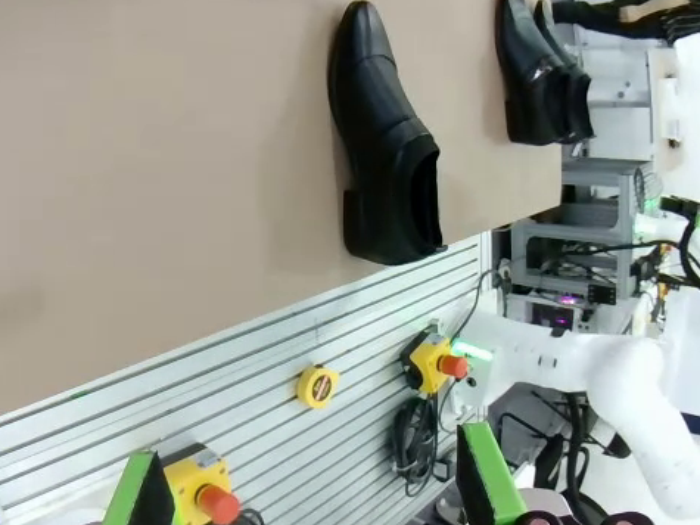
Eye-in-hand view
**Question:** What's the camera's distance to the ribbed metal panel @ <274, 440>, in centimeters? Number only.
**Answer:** 71.8

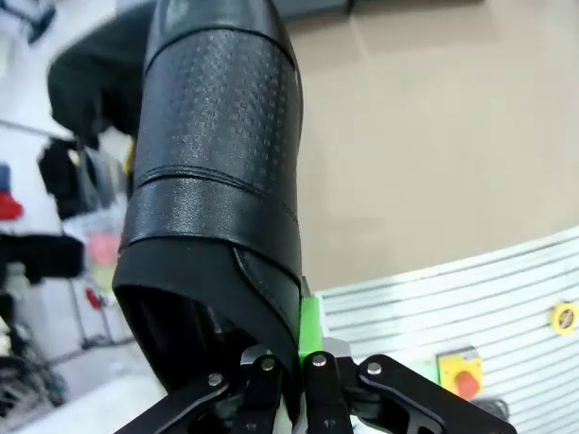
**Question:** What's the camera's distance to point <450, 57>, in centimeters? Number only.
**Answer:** 41.7

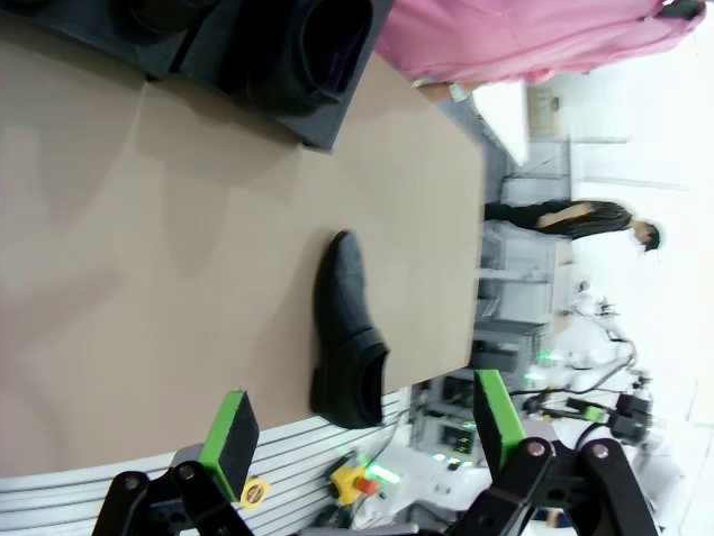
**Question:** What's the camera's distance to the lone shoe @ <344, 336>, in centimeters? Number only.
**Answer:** 52.4

